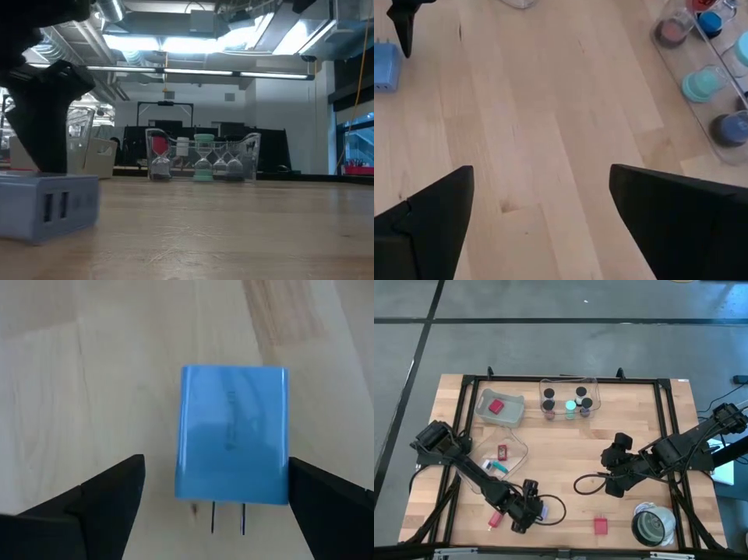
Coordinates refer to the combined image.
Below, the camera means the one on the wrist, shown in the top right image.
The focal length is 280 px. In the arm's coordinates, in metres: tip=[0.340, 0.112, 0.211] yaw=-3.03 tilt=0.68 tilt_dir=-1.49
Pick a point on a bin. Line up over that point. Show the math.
Bin: pixel (723, 152)
Where the gripper would land: (524, 207)
Offset right in the picture ≈ 0.263 m
Offset up in the picture ≈ 0.070 m
Picture right, in the arm's axes = (cos(yaw), sin(yaw)) = (cos(-3.03), sin(-3.03)) = (-0.994, -0.111)
Picture up, in the arm's axes = (-sin(yaw), cos(yaw)) = (0.111, -0.994)
Move = offset right × picture right + offset up × picture up = 0.263 × (-0.994, -0.111) + 0.070 × (0.111, -0.994) = (-0.254, -0.099) m
Goal = tip + move = (0.340, 0.112) + (-0.254, -0.099) = (0.086, 0.013) m
Distance to move = √((-0.254)² + (-0.099)²) = 0.273 m
Lined up to begin with (within 0.02 m)? 0.273 ≥ 0.02, so no
